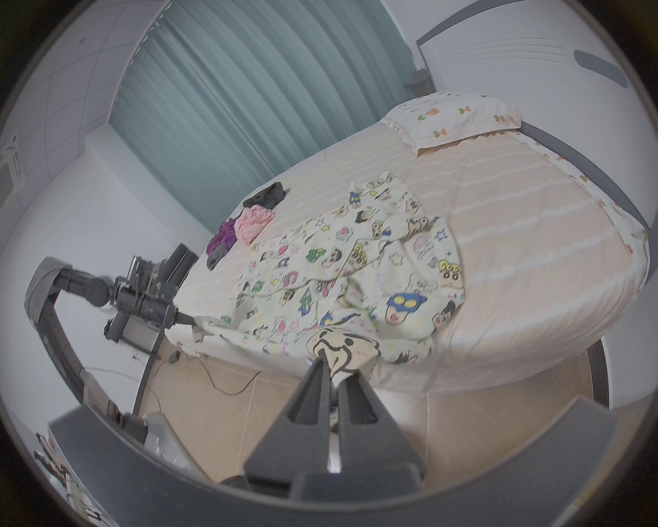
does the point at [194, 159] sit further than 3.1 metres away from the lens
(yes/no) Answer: No.
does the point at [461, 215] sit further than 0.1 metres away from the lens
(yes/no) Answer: Yes.
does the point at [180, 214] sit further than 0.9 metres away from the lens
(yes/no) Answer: Yes.
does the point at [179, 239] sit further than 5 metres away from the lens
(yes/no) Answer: No.
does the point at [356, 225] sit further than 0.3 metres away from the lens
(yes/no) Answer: Yes.
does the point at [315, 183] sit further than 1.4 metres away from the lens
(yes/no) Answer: No.
